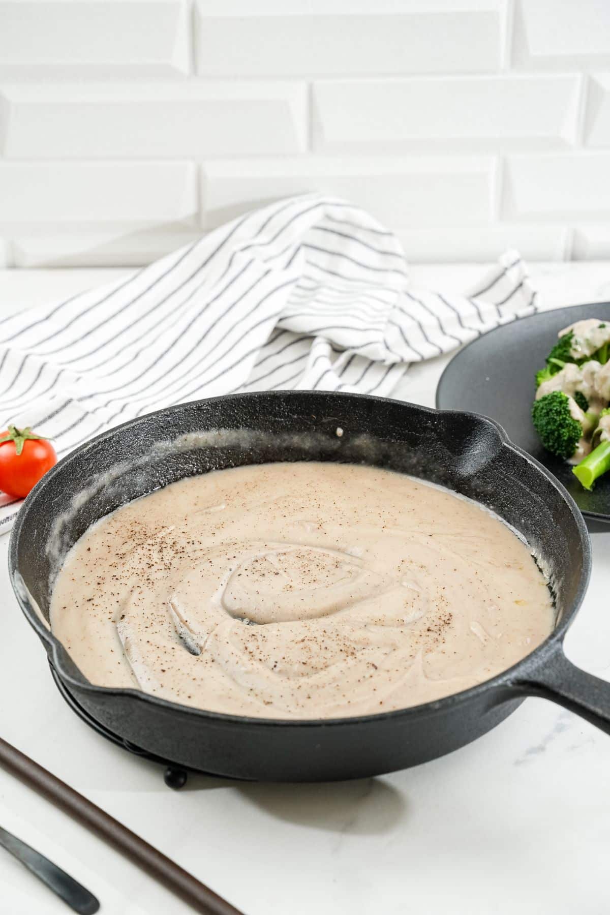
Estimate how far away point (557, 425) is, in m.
1.35
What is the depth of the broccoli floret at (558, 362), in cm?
139.9
